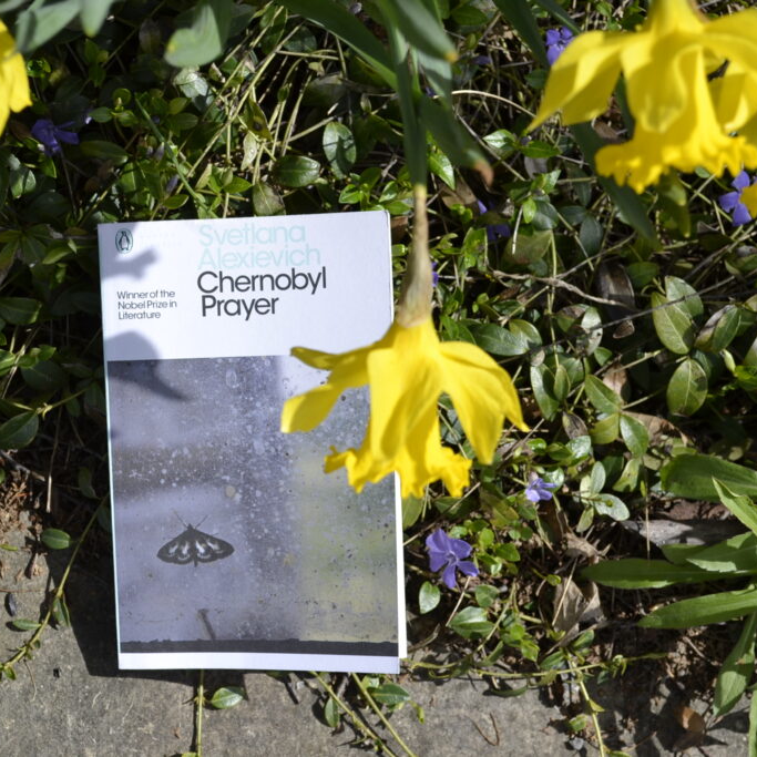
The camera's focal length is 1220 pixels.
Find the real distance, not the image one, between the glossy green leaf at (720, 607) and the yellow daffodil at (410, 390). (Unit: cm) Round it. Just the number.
23

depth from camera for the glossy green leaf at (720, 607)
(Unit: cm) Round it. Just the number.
54

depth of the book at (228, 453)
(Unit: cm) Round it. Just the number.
58

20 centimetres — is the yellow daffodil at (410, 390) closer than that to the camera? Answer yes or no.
no

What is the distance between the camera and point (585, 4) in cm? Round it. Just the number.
57

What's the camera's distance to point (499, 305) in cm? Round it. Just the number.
57

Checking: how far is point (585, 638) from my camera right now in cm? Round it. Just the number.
59

